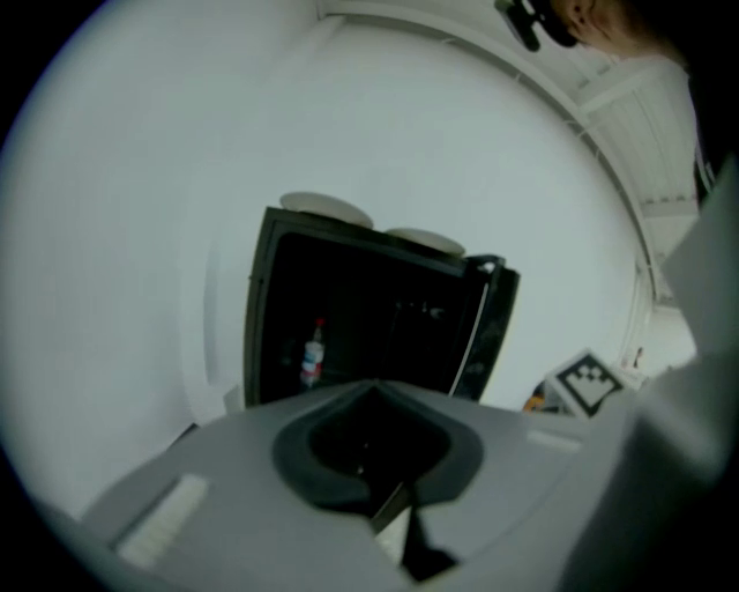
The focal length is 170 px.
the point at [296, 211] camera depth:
0.23 m
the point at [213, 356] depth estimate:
0.58 m
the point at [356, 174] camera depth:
0.53 m
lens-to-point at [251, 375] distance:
0.24 m
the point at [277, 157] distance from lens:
0.49 m
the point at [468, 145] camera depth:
0.55 m
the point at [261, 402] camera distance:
0.26 m
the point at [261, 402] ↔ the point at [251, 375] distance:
0.06 m
